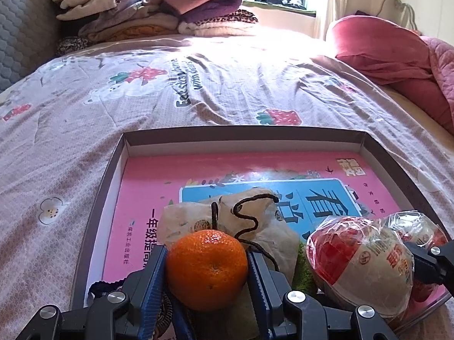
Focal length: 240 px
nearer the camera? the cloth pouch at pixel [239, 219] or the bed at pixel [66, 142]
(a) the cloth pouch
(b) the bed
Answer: (a)
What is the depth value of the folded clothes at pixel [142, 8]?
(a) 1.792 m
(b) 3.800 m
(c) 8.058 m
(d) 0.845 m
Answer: (d)
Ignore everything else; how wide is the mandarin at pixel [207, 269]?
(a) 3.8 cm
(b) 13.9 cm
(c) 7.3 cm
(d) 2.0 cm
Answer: (a)
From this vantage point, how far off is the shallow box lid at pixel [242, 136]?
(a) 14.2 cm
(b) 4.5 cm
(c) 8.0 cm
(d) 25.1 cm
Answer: (d)
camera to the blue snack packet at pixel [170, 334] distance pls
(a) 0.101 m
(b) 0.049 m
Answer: (a)
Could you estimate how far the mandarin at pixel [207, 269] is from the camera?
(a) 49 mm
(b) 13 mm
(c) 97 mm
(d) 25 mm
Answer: (c)
